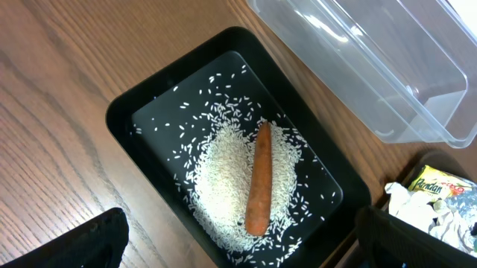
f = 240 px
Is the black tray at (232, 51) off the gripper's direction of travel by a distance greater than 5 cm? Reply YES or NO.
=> NO.
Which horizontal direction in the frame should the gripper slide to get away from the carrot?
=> left
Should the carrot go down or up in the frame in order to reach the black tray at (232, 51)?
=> up
